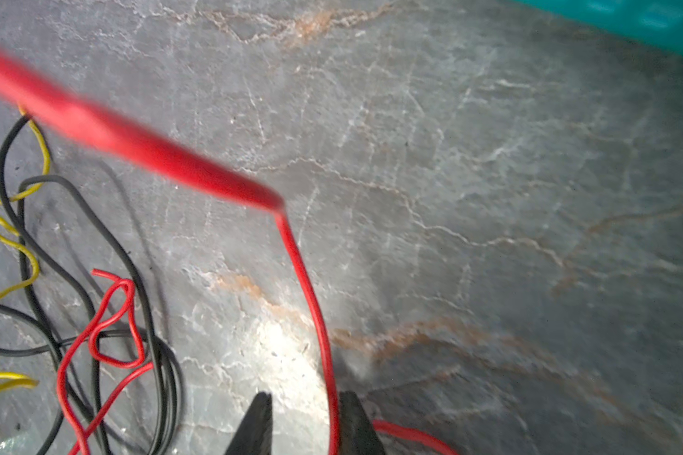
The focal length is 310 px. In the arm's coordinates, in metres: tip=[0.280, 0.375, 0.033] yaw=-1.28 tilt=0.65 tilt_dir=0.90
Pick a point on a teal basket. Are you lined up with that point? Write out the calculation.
Teal basket: at (638, 10)
Where the gripper would land if it went straight down: (324, 382)
Gap right in the picture ≈ 0.081 m
Gap up in the picture ≈ 0.094 m
Picture right, in the arm's axes = (cos(yaw), sin(yaw)) = (cos(-1.28), sin(-1.28)) = (0.287, -0.958)
Picture up, in the arm's axes = (-sin(yaw), cos(yaw)) = (0.958, 0.287)
Move = gap right · picture right + gap up · picture up = 0.081 · (0.287, -0.958) + 0.094 · (0.958, 0.287) = (0.113, -0.051) m
Target = tip + move = (0.280, 0.375) + (0.113, -0.051) = (0.393, 0.324) m
Distance to move = √(0.113² + (-0.051)²) = 0.124 m
Lined up (within 0.02 m)? 0.124 ≥ 0.02, so no
